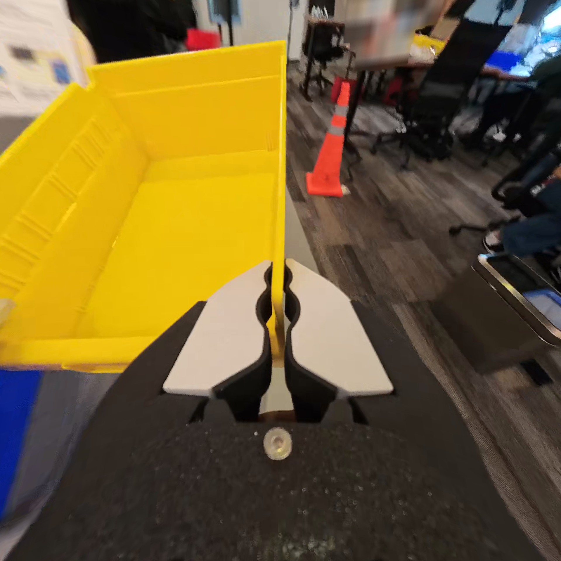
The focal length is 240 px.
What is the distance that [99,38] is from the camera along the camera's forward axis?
4.215 ft

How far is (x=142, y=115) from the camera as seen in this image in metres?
0.274

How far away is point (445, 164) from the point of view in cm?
257.3

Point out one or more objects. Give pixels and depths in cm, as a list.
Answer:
- orange traffic cone [330,145]: 175.1 cm

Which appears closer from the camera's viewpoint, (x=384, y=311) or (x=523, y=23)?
(x=384, y=311)

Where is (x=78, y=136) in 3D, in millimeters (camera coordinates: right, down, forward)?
(-189, -135, 221)

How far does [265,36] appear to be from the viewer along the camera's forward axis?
14.261 feet

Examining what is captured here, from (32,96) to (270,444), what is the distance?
640 millimetres

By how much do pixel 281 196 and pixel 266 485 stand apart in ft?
0.410

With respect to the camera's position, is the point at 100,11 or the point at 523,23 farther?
the point at 523,23

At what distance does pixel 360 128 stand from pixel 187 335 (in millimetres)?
3739

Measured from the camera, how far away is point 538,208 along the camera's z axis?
1246mm

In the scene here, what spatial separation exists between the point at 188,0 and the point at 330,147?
2.845m

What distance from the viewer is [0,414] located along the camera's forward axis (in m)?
0.259

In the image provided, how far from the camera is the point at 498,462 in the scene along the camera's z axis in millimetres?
890

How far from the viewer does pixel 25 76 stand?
38.6 cm

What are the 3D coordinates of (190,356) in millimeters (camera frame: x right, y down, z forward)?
(-28, 23, 72)

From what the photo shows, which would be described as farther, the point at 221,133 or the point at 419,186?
the point at 419,186
